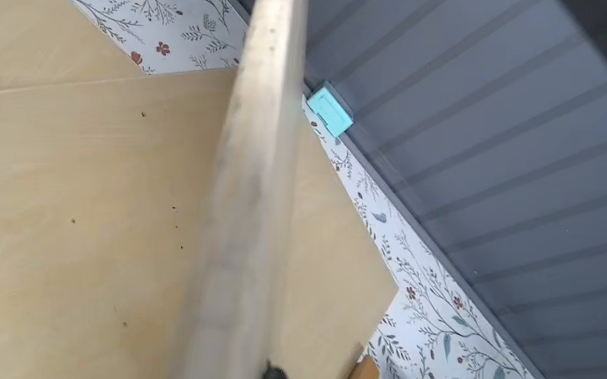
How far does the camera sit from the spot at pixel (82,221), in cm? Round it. about 26 cm
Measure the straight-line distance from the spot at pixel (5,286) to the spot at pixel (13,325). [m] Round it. about 0.02 m
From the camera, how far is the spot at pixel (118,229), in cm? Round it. about 28 cm
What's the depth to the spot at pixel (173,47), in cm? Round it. about 48 cm
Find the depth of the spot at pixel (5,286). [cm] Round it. about 22 cm
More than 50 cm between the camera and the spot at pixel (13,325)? nope
